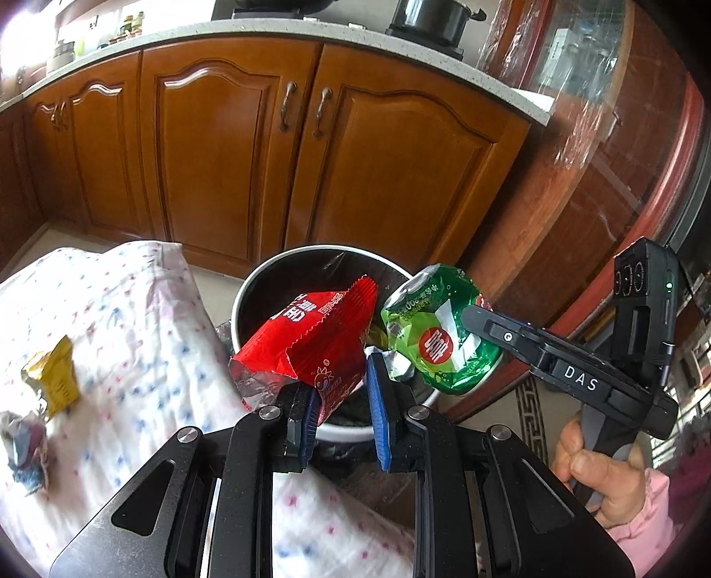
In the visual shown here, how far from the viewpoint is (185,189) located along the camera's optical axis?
23.63 inches

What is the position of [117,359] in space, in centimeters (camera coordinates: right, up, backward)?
(-19.1, -5.7, -16.9)

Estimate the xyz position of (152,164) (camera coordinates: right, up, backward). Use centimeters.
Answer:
(-50.6, 34.0, -54.3)

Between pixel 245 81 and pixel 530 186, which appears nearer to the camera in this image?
pixel 245 81

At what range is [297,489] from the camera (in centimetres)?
15.2

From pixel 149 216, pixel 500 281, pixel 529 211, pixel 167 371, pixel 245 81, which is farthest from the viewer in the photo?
pixel 149 216

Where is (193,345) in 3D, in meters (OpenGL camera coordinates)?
(-0.128, -0.046, -0.208)

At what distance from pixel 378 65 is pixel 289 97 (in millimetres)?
183

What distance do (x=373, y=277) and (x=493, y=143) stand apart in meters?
0.417

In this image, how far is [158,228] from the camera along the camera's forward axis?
2.296 feet

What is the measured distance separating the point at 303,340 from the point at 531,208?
0.611 metres

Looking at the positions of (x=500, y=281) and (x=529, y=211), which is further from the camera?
(x=500, y=281)

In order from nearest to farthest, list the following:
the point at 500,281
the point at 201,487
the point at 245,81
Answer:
the point at 201,487
the point at 245,81
the point at 500,281

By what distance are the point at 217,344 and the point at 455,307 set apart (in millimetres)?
215

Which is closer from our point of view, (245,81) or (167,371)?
(167,371)

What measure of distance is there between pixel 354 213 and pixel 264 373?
564 mm

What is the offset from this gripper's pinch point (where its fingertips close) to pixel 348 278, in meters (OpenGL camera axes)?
(0.007, 0.051, -0.188)

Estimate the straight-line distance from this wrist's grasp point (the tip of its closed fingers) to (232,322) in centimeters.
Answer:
11.3

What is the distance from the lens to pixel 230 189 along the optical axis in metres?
0.595

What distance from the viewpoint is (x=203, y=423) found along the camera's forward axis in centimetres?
16.3

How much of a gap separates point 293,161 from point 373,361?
53.7 centimetres

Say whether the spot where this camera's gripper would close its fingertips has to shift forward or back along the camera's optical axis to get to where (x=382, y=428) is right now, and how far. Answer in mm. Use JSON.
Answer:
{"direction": "back", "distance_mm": 54}

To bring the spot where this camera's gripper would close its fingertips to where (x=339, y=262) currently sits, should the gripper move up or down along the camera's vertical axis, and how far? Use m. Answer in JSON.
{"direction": "up", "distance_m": 0.068}

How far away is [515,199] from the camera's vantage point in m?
0.540

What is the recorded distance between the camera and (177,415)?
0.527 ft

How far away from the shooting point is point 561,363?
9.6cm

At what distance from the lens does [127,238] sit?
74.1 cm
